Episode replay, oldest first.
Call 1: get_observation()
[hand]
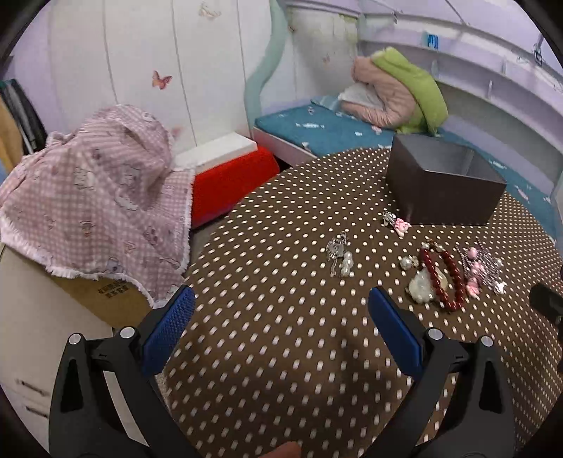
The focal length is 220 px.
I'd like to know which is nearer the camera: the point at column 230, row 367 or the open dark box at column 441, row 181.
the point at column 230, row 367

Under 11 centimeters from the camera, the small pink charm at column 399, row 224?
no

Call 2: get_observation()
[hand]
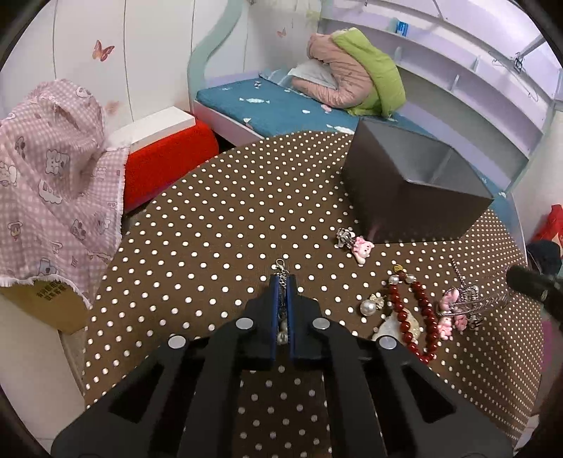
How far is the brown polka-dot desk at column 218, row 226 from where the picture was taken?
16.3 centimeters

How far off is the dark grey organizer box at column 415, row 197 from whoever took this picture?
12.9 centimeters

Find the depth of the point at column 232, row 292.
13.2 centimeters

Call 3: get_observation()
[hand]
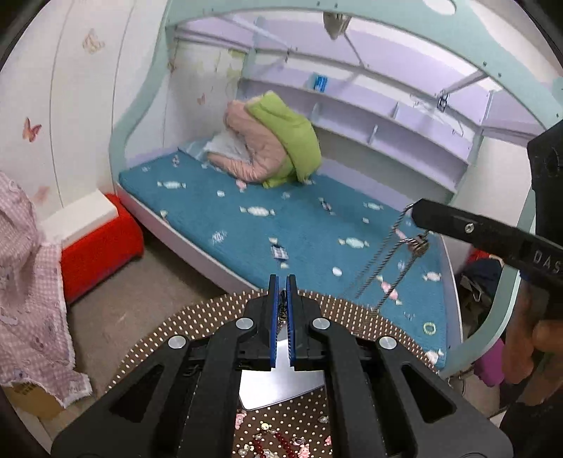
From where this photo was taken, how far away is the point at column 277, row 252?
87.4 centimeters

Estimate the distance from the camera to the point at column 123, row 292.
90.6 centimeters

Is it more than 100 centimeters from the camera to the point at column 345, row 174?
yes

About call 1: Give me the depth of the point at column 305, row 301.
16.2 centimeters

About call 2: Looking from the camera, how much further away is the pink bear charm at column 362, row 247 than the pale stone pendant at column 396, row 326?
4.2 centimeters

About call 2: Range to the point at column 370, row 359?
6.2 centimeters

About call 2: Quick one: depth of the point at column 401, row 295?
14.3 centimeters

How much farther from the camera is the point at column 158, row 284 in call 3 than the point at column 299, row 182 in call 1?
75.9 centimeters

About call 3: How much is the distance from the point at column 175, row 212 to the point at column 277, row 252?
50.2 centimeters

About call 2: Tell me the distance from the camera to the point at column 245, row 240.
15.8 centimeters

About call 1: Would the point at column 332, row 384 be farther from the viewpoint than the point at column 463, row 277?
no

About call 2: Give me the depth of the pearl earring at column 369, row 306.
12.7 centimeters

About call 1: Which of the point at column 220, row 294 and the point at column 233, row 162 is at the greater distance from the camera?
the point at column 233, row 162

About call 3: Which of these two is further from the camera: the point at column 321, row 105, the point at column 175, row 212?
the point at column 321, row 105

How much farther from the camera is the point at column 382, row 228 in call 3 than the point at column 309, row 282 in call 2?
109.0 centimeters

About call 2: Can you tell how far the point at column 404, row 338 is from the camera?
10.9 centimeters

